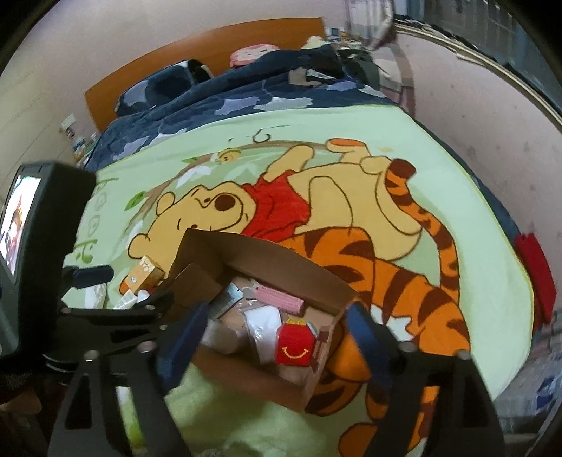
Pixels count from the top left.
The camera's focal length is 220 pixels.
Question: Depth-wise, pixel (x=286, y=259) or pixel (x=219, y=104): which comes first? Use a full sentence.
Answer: Between pixel (x=286, y=259) and pixel (x=219, y=104), the one closer to the camera is pixel (x=286, y=259).

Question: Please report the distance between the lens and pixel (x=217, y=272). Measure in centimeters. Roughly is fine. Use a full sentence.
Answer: The z-distance from the camera to pixel (x=217, y=272) is 37 centimeters.

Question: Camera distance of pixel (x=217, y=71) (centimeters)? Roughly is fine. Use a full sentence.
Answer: The depth at pixel (x=217, y=71) is 110 centimeters.

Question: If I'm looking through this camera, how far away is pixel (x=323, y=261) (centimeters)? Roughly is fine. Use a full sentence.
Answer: Pixel (x=323, y=261) is at a depth of 41 centimeters.

